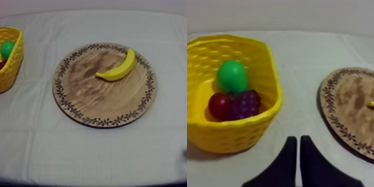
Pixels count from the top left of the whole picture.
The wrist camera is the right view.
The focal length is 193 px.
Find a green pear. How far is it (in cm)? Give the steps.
Location: (231, 75)
Edges: (232, 60), (232, 92)
Span in pixels = 92 − 60 = 32 px
Real span ≈ 6.5 cm
Distance from the camera = focal length × real span ÷ span in pixels = 193 × 6.5 ÷ 32 = 39.2 cm
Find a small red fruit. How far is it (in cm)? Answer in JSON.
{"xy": [220, 105], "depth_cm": 32.3}
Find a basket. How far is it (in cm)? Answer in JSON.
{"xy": [222, 140], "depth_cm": 25.8}
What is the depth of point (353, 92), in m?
0.44
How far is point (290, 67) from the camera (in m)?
0.50
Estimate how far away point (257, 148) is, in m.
0.33
